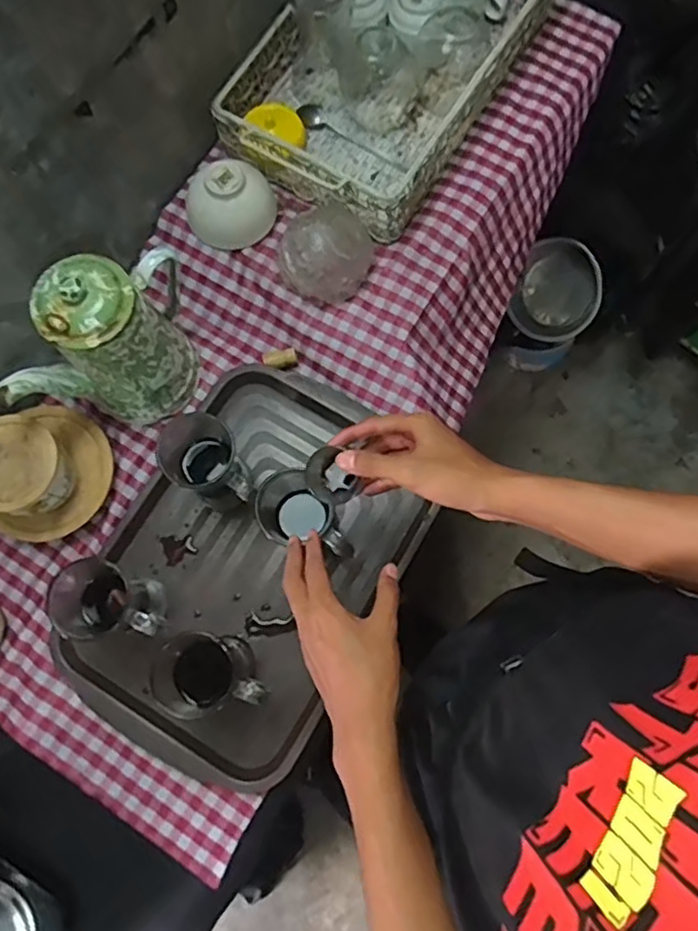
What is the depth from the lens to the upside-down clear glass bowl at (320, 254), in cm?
74.1
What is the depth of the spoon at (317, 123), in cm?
80.7
